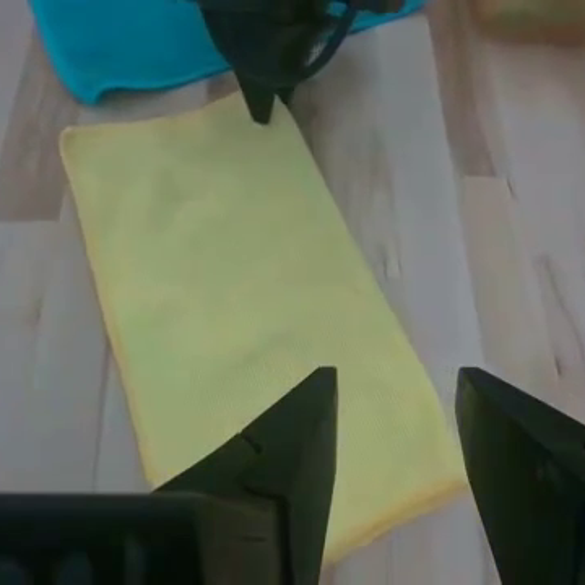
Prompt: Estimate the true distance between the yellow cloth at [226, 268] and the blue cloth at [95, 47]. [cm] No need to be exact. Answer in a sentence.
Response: The real-world distance between the yellow cloth at [226, 268] and the blue cloth at [95, 47] is approximately 21 cm.

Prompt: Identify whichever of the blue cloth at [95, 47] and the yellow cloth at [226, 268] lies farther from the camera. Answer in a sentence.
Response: Of the blue cloth at [95, 47] and the yellow cloth at [226, 268], the camera is farther from the blue cloth.

